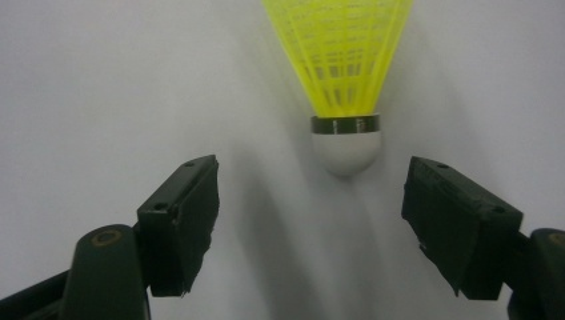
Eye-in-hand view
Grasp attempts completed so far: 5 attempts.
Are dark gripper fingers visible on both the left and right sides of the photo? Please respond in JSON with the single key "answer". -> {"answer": "yes"}
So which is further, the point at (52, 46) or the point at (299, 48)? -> point at (52, 46)
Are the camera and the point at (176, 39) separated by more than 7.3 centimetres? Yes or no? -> Yes.
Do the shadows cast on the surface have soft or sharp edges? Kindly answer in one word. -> Soft
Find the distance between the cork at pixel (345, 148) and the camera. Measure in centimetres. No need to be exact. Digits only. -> 11
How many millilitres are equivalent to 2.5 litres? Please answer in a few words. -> 2,500 millilitres
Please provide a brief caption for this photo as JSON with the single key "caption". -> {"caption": "A yellow shuttlecock with a white base on a pale surface, viewed from above a robotic gripper"}
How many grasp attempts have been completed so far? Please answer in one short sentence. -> So far, 5 grasp attempts have been completed.
